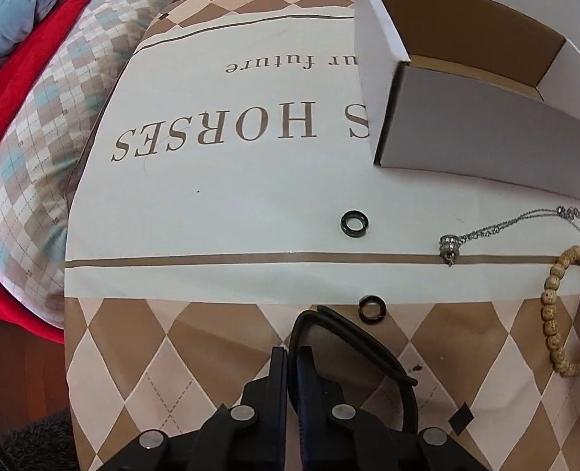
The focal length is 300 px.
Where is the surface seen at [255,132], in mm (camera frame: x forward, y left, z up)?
(177, 21, 66)

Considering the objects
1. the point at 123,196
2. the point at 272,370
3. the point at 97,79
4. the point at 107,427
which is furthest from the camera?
the point at 97,79

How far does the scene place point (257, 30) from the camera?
0.729 ft

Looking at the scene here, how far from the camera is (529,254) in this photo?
135 millimetres

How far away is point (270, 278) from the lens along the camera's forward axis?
0.477 ft

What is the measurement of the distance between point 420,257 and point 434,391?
69 mm

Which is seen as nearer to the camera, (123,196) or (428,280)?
(428,280)

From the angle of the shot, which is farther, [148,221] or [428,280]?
[148,221]

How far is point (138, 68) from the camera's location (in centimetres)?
22.8

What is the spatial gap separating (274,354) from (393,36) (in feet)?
0.474

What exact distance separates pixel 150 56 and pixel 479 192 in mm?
306

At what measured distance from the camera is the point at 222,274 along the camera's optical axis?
0.149 m

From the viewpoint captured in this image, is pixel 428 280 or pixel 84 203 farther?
pixel 84 203

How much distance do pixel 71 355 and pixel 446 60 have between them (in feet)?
1.195

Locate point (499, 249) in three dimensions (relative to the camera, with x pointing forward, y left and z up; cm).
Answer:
(13.8, -12.0, -0.4)

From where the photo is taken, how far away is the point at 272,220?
6.13 inches

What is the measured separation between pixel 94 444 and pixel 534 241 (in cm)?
31.1

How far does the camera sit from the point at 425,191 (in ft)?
0.503

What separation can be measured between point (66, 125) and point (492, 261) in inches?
16.06

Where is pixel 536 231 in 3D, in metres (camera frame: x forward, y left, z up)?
(0.139, -0.156, 0.010)

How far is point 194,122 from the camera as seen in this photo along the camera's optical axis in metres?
0.187

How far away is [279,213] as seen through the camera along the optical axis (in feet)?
0.514

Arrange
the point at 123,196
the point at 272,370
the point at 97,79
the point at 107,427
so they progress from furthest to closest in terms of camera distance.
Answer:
the point at 97,79 → the point at 123,196 → the point at 107,427 → the point at 272,370
